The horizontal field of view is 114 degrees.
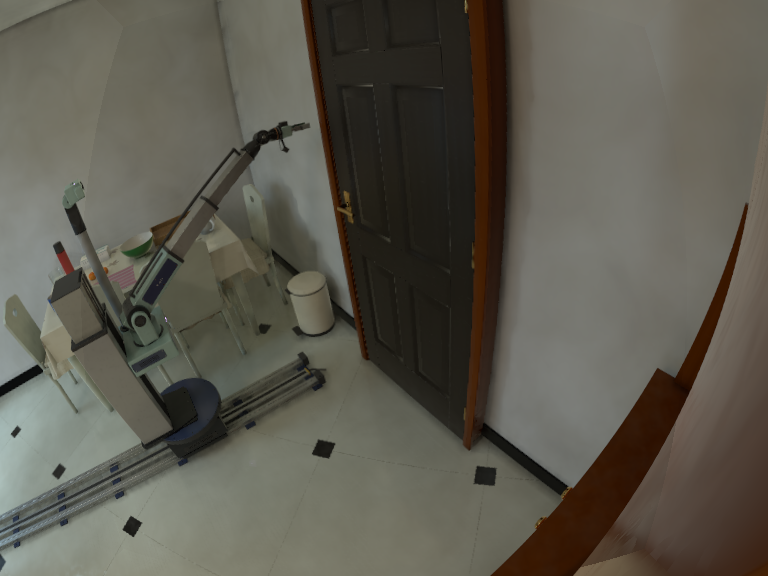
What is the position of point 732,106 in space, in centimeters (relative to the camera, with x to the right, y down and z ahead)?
(67.6, -35.2, 47.0)

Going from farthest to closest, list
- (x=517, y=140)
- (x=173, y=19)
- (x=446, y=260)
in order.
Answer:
(x=173, y=19)
(x=446, y=260)
(x=517, y=140)

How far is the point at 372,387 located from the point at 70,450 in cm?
206.2

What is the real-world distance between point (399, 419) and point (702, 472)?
6.520 feet

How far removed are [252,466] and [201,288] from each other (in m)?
1.028

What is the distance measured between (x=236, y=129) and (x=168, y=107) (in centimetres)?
60.3

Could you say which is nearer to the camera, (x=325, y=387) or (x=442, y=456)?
(x=442, y=456)

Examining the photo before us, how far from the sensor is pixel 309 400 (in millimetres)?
2074

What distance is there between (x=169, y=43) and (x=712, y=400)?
10.580ft

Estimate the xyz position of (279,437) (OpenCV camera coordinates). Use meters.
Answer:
(-0.550, 0.786, 1.876)

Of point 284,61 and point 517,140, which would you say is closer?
point 517,140

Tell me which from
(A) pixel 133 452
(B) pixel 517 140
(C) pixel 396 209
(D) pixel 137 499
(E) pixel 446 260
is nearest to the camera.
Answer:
(B) pixel 517 140

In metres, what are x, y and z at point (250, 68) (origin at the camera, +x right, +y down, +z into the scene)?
(-0.889, -1.462, 2.179)

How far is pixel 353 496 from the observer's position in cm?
157.3

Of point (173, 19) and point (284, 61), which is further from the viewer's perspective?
point (173, 19)

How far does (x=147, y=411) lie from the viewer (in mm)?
1508

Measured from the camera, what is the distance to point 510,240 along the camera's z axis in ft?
3.777

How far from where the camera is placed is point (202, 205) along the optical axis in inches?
58.80

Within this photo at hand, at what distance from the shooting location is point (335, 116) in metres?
1.440

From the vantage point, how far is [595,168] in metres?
0.810

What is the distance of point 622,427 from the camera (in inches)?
25.61

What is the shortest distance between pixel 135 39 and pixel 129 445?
9.019 feet

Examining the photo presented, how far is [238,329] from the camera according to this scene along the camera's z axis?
104.72 inches
